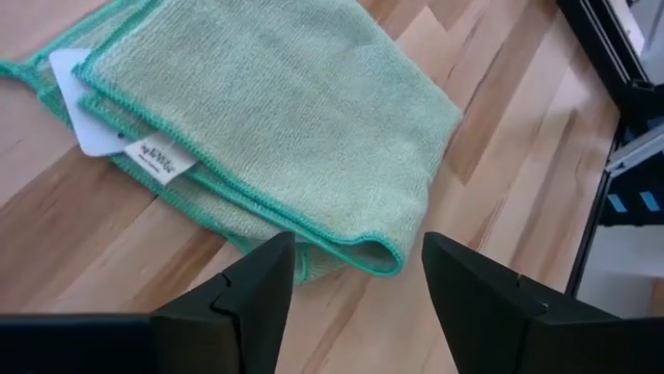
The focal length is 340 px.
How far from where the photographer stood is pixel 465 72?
0.317m

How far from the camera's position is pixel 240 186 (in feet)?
0.607

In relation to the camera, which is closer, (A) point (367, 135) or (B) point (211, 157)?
(B) point (211, 157)

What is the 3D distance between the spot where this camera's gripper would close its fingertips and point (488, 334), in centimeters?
4.6

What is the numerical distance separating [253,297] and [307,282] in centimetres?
15.5

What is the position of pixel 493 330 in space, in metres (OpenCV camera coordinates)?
(0.033, 0.029, 0.069)

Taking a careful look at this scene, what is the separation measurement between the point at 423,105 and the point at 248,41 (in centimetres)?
13.0

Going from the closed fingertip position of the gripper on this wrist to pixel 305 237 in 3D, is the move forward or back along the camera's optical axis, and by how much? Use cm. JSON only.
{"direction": "forward", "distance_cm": 8.1}

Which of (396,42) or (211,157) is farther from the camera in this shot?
(396,42)

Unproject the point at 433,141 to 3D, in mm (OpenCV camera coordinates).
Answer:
(71, -35, 243)

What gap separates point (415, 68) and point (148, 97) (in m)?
0.181

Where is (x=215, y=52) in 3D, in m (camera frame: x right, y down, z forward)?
(-0.068, -0.079, 0.191)

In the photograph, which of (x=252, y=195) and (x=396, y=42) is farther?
(x=396, y=42)

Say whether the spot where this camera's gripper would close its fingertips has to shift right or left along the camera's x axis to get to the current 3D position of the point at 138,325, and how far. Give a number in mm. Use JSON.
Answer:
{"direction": "left", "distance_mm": 30}

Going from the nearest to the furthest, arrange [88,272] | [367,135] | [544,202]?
[88,272] → [367,135] → [544,202]

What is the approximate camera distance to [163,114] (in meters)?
0.169

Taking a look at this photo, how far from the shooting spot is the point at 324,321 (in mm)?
220

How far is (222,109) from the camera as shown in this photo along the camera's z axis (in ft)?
0.625

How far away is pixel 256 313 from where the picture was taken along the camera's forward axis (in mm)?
67

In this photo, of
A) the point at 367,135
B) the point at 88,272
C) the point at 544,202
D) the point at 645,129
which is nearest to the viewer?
the point at 88,272

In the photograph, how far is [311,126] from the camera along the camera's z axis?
0.215 m

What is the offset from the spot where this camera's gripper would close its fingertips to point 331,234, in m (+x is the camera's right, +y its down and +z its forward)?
(-0.012, 0.006, 0.081)

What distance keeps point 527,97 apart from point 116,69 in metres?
0.378

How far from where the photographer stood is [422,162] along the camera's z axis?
0.239m

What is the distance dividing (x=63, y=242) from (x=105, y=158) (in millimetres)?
44

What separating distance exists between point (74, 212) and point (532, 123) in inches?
16.00

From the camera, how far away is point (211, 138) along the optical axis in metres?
0.184
